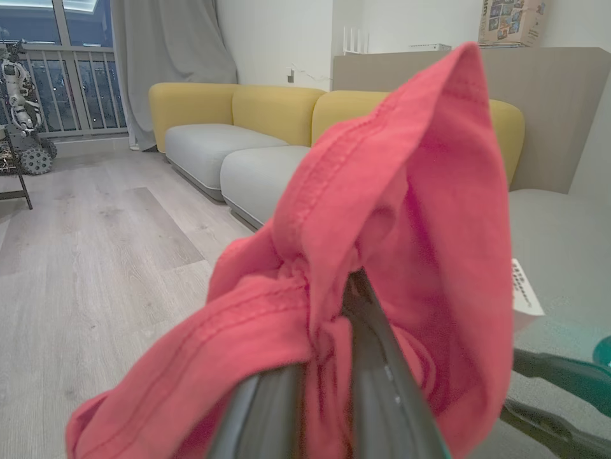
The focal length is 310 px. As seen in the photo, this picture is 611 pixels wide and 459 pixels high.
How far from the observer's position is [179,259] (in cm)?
136.7

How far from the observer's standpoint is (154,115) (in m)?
2.743

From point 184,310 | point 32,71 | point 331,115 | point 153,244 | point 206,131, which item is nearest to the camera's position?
point 184,310

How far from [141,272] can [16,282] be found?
439mm

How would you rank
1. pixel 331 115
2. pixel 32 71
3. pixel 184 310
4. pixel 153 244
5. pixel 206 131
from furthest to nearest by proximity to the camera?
pixel 32 71
pixel 206 131
pixel 331 115
pixel 153 244
pixel 184 310

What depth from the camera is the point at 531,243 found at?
704mm

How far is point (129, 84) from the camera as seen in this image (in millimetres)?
3094

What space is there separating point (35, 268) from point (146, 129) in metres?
2.350

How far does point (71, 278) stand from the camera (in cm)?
124.7

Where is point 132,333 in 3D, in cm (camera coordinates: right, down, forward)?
(-51.7, 31.0, 98.1)

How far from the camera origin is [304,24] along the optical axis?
7.399ft

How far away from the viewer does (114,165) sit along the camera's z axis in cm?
277.6

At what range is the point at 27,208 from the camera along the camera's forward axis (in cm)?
187.1

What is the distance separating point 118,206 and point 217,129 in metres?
0.856

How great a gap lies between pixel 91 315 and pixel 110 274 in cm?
25.2

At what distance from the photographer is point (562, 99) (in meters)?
1.051

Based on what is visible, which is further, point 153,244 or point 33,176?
point 33,176

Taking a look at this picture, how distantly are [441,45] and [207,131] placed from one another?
158.4cm

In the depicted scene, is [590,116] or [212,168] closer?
[590,116]

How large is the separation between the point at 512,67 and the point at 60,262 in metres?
2.030

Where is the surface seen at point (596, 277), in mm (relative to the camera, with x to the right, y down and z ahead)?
(601, 101, 577)

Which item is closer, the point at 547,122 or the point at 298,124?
the point at 547,122

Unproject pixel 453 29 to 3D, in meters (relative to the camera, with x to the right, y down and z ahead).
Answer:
(0.813, -1.109, 1.592)
